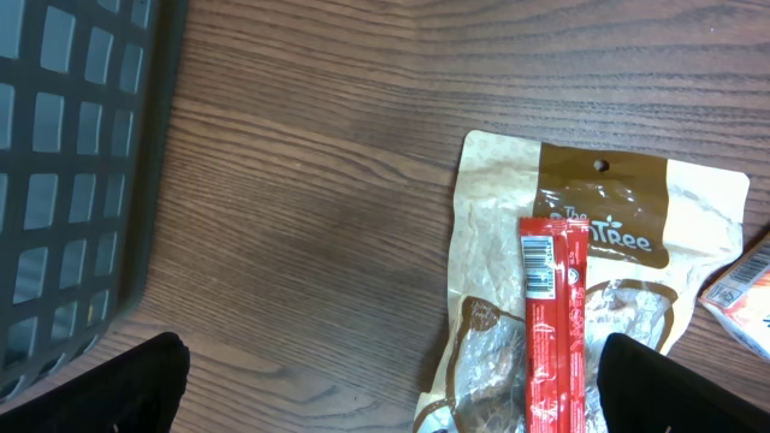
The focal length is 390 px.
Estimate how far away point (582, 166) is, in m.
0.22
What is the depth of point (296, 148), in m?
0.26
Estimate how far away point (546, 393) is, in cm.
20.6
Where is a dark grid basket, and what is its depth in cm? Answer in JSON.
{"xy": [89, 53], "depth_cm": 18.6}
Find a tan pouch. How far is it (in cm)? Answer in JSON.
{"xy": [662, 205], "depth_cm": 21.0}
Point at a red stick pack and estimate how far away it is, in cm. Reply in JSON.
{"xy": [555, 238], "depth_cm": 20.3}
